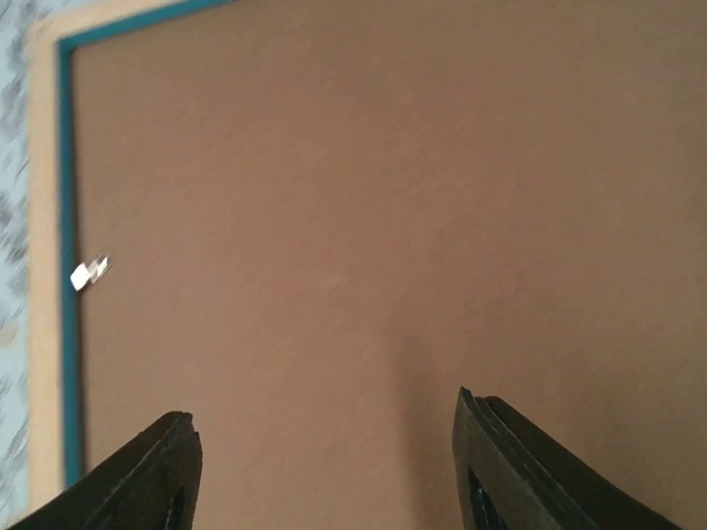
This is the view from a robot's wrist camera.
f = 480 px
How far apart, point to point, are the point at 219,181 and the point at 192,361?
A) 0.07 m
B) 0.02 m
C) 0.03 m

A) 0.07 m

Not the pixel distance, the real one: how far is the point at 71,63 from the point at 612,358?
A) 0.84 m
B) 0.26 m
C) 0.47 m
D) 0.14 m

B) 0.26 m

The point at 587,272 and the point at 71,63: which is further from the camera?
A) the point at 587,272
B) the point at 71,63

B) the point at 71,63

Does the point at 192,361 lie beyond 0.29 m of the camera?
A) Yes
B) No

B) No

